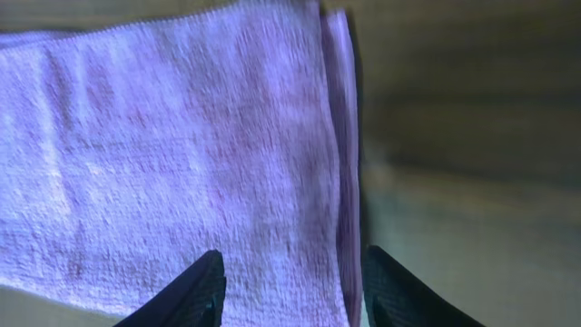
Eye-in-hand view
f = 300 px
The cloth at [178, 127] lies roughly 9 cm from the fingertips.
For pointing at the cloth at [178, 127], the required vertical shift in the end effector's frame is up.
